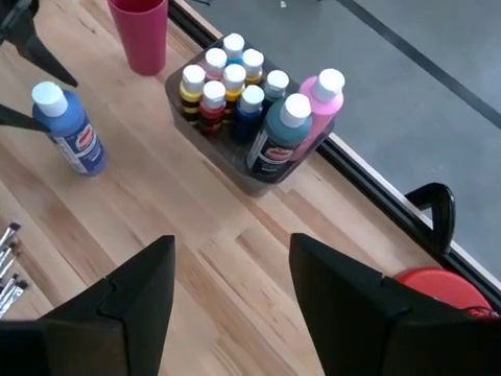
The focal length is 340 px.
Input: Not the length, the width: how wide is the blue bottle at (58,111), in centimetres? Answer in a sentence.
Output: I'd say 4.4 cm.
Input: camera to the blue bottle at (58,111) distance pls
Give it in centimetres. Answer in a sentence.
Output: I'd say 33.4 cm.
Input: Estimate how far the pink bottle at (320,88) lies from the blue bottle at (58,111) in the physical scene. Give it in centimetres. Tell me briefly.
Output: Roughly 26.7 cm in a straight line.
